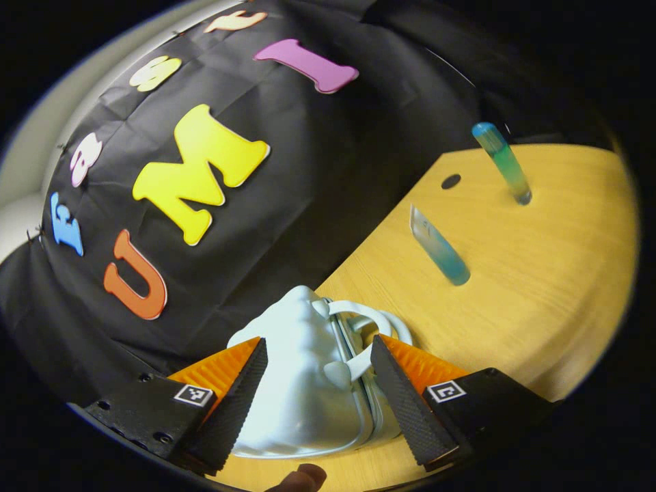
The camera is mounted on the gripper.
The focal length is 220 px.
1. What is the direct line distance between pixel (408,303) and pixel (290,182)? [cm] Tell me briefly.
roughly 37.2 cm
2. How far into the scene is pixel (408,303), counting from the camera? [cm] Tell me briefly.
Roughly 27.6 cm from the viewpoint.
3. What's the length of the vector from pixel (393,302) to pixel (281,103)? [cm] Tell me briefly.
53.8 cm
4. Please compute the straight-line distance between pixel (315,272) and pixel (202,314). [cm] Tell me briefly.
Estimated: 36.8 cm.
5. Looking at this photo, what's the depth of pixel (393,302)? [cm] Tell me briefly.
Pixel (393,302) sits about 29.8 cm away.
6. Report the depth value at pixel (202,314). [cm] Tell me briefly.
Its depth is about 52.8 cm.
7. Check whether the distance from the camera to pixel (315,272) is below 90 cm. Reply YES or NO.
YES
